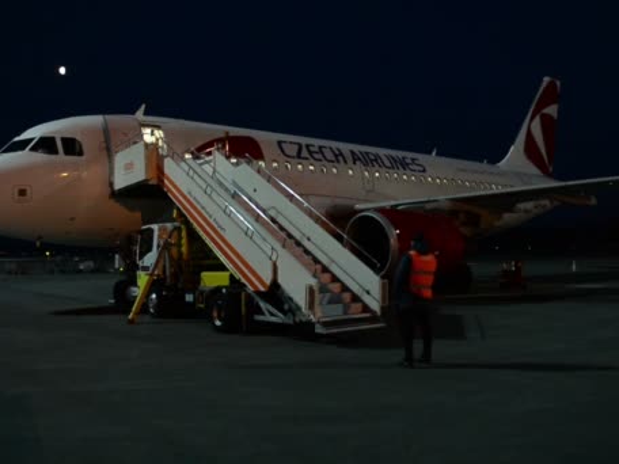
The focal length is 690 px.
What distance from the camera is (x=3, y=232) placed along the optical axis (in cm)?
1232

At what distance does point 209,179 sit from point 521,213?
14013 millimetres

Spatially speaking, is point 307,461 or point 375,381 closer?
point 307,461

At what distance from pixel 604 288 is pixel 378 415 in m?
15.1

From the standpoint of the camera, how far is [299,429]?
457 centimetres

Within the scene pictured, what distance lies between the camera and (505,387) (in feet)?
19.3

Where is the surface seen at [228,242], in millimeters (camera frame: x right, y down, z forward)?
(-1154, 145, 9869)

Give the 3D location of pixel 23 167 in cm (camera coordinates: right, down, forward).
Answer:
(-500, -113, 1210)

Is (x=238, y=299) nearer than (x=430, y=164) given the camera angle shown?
Yes

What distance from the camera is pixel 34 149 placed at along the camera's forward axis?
40.9 feet

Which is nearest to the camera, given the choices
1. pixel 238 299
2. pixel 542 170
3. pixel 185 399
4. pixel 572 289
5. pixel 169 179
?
pixel 185 399

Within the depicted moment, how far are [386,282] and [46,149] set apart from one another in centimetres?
713

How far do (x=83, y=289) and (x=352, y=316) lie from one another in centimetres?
1202

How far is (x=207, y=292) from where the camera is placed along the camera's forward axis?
34.5 ft

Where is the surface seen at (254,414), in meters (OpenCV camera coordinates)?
(-0.40, 1.32, 4.98)

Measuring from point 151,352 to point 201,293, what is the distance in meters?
2.74

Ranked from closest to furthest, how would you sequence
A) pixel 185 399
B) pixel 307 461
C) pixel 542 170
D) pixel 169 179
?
pixel 307 461, pixel 185 399, pixel 169 179, pixel 542 170

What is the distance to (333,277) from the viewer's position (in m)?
9.61

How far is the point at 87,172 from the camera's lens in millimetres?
12532

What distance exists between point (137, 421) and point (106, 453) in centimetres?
77

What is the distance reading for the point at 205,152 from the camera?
13493 millimetres

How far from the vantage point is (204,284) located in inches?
419

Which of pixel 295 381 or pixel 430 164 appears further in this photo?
pixel 430 164
